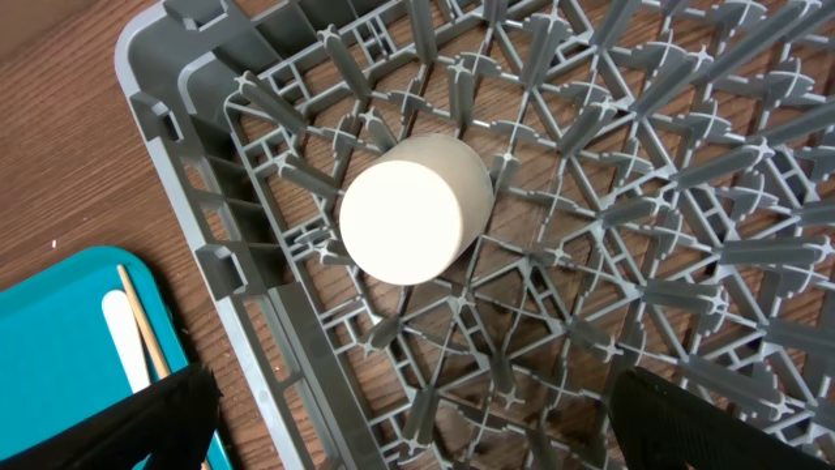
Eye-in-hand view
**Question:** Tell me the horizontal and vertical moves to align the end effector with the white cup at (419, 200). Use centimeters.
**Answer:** right 0.2 cm and up 0.8 cm

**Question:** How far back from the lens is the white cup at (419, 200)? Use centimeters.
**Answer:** 18.4 cm

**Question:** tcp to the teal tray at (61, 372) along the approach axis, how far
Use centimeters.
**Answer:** 18.3 cm

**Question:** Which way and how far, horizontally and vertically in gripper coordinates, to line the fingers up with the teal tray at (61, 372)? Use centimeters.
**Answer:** left 28.0 cm and down 16.8 cm

